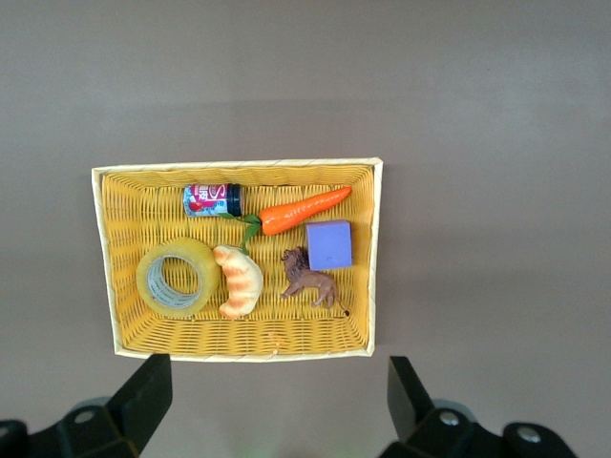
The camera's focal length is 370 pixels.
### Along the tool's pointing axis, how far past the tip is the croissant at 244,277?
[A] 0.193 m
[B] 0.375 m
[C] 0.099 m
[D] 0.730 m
[B]

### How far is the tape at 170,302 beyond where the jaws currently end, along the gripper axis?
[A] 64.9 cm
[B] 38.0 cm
[B]

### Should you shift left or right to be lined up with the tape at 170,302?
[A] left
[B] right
[A]

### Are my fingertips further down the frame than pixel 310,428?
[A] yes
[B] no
[B]

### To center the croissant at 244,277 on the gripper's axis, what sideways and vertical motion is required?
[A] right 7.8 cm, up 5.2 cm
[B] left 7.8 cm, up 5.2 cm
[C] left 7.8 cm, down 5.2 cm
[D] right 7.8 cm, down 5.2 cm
[C]

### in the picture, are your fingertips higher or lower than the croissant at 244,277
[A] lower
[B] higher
[A]

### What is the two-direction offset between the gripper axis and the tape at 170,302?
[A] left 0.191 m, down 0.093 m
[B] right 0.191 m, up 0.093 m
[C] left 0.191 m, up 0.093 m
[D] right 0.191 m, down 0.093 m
[A]

